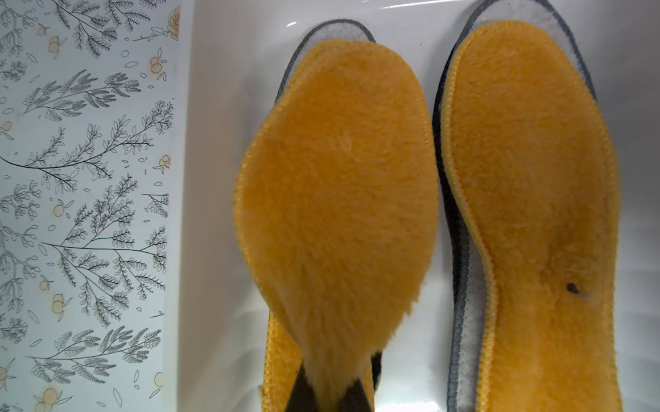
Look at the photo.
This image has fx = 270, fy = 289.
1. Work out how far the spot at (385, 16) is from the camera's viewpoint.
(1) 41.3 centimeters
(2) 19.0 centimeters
2
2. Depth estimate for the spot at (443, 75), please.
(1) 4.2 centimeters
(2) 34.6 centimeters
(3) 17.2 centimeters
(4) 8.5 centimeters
3
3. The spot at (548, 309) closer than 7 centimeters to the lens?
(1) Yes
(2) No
2
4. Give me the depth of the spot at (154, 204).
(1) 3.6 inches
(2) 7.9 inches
2
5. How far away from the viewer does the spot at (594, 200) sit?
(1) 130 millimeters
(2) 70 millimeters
1
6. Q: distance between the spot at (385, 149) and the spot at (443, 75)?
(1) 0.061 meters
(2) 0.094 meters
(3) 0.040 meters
2
